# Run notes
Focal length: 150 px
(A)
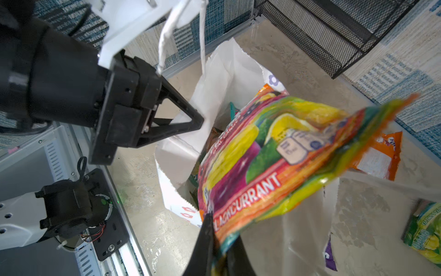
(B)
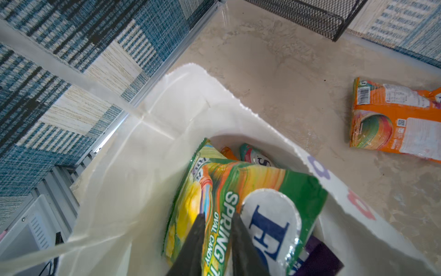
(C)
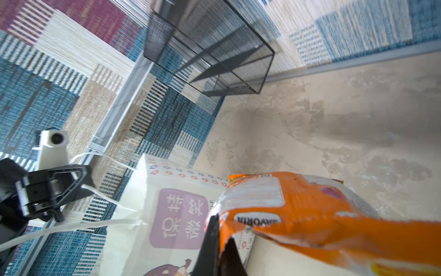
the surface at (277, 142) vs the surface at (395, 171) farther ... the surface at (277, 142)
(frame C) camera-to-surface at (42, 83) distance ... 52 centimetres
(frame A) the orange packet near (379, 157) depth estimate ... 37 centimetres
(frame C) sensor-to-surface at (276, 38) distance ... 43 centimetres
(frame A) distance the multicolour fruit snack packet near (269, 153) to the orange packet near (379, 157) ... 47 centimetres
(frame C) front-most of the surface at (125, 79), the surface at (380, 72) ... the surface at (380, 72)
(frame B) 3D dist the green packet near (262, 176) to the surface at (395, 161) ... 34 centimetres
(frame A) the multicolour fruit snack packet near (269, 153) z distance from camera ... 8 centimetres
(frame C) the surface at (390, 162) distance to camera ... 23 centimetres
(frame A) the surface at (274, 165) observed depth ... 7 centimetres
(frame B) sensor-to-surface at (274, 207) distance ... 9 centimetres
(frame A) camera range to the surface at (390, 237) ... 34 centimetres
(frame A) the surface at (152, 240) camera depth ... 36 centimetres
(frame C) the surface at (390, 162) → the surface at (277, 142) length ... 20 centimetres
